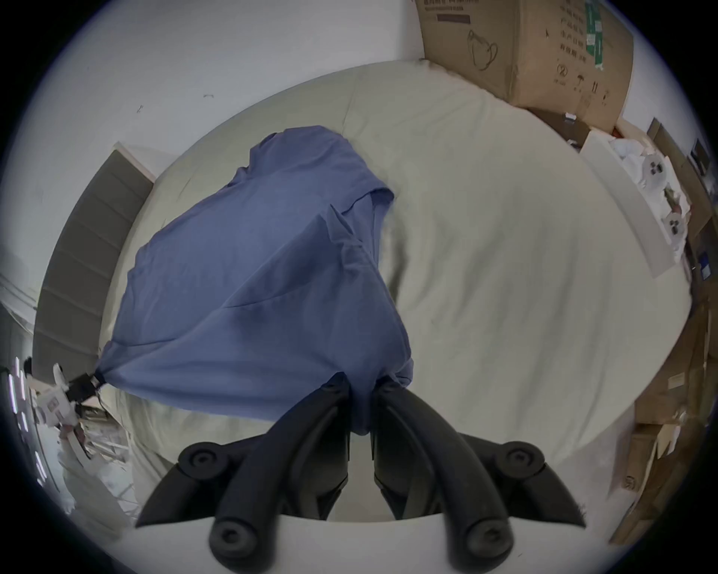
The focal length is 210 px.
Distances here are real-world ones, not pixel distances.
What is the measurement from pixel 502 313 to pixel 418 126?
0.320 meters

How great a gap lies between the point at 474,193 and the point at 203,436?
46.3cm

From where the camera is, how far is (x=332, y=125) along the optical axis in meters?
0.336

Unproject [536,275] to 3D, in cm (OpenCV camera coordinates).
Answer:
(18.1, -1.2, 16.8)

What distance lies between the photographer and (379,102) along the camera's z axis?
344mm

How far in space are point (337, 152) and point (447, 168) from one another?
0.544ft

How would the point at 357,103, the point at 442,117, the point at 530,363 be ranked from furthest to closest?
the point at 357,103 → the point at 442,117 → the point at 530,363

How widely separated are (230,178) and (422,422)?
49.7cm

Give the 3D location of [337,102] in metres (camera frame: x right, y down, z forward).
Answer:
(-0.052, -0.446, 0.385)

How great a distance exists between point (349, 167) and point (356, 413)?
0.946 ft

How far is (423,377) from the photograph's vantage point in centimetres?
16.5

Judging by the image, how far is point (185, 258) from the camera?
287 millimetres

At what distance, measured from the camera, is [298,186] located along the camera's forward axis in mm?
274

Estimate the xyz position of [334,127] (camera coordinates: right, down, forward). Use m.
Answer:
(-0.046, -0.305, 0.330)

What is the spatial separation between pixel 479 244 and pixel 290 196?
24.9 centimetres

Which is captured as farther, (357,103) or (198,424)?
(357,103)

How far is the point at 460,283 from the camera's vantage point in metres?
0.185

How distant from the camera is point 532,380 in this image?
138mm

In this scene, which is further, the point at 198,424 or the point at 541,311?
the point at 198,424

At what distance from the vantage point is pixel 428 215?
8.54 inches

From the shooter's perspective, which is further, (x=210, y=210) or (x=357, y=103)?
(x=357, y=103)

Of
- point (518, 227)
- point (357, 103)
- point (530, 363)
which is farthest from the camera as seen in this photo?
point (357, 103)

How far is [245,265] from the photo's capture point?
0.243m
